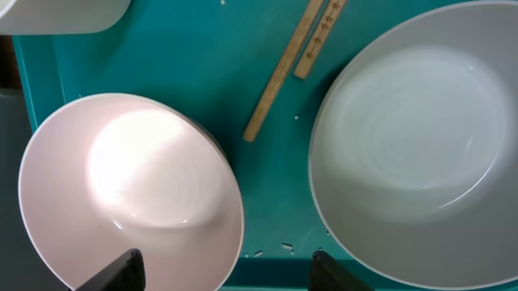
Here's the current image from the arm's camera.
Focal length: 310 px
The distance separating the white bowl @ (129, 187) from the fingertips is 4.9 inches.
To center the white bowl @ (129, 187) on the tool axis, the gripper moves 2.4 inches left and 1.3 inches down.
